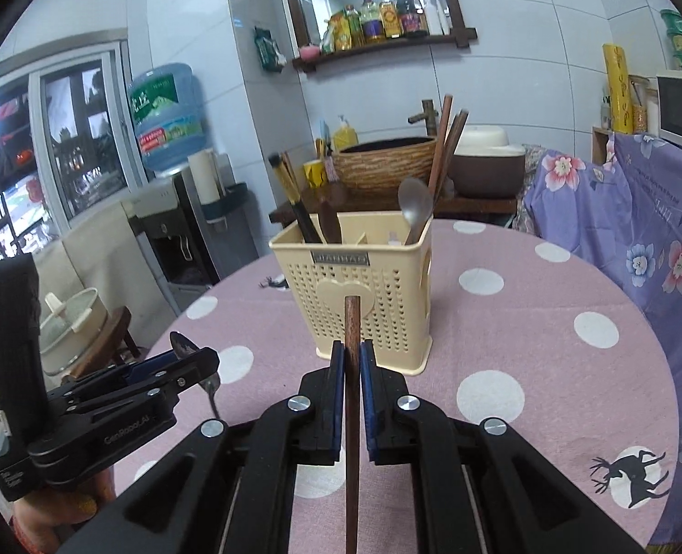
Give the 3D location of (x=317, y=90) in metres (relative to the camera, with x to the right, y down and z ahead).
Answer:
(-0.114, -0.839, 1.061)

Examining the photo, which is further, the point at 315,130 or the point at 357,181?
the point at 315,130

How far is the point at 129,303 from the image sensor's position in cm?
87.7

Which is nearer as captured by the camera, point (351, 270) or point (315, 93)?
point (351, 270)

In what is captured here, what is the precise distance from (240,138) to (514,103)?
42.33 inches

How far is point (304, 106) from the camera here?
3.648 ft

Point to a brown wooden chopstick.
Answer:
[351,394]

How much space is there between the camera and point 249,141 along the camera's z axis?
2.894 ft

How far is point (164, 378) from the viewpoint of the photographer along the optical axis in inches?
5.00

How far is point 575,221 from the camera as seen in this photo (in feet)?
1.74

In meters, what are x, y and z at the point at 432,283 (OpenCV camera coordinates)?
(0.138, 0.010, 0.411)

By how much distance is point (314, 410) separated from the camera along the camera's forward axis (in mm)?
75

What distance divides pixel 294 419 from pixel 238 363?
0.32 m

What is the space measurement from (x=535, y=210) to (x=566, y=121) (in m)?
0.65

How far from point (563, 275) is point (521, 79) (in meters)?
0.95

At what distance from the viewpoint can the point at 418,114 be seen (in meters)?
0.90

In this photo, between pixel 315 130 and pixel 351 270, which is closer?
pixel 351 270

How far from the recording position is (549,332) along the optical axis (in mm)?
270
